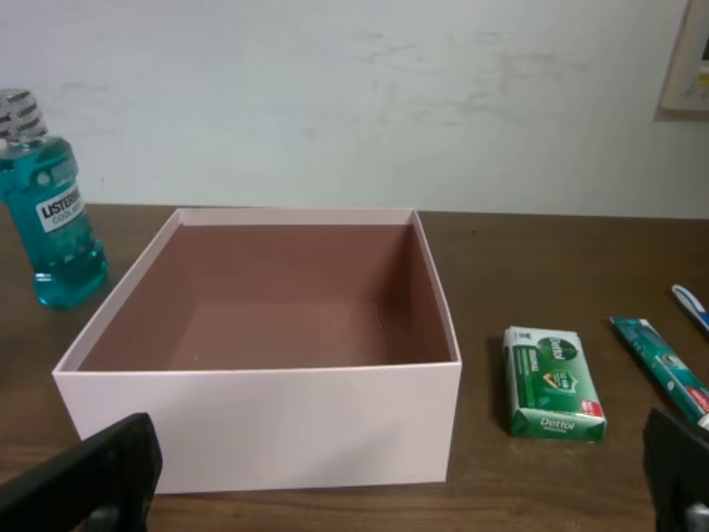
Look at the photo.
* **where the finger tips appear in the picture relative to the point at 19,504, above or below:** above
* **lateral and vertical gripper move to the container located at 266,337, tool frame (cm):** left 10.2; down 14.6
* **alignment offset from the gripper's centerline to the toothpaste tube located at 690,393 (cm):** right 20.2; down 14.1
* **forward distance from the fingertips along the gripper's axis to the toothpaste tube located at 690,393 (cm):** 18.5
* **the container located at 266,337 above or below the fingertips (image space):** above
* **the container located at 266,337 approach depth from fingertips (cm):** 25.9
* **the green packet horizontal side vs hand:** right
